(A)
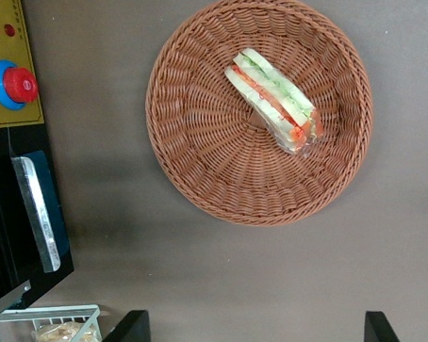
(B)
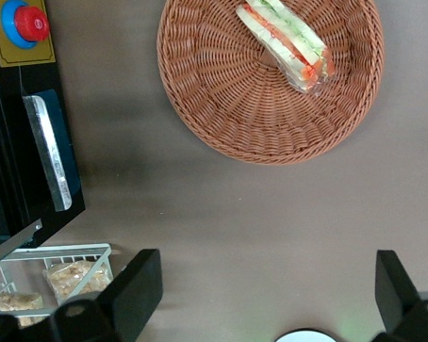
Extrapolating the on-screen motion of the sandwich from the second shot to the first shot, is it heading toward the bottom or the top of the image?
the bottom
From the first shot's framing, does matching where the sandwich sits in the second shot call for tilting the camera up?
no
